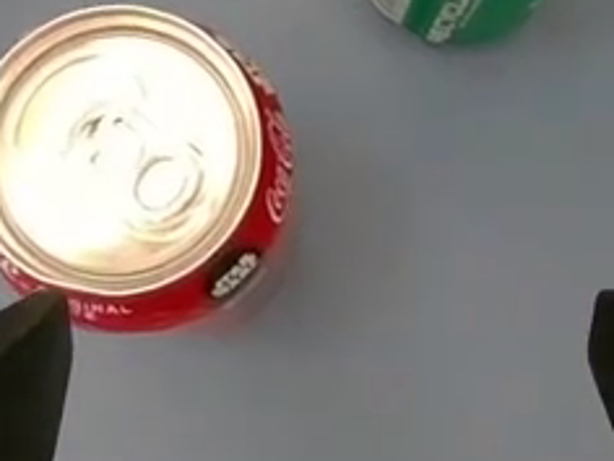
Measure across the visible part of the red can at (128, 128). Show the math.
True span ≈ 6.0 cm
Endpoints: (128, 6), (128, 332)
Apparent span = 332 − 6 = 326 px
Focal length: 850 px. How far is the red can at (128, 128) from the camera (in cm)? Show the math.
Distance = focal length × true span / apparent span = 850 × 6.0 / 326 = 15.6 cm
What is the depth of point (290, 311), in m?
0.266
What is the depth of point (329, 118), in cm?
27.6
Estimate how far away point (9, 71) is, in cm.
15.5
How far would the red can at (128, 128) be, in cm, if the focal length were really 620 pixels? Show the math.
Distance = focal length × true span / apparent span = 620 × 6.0 / 326 = 11.4 cm
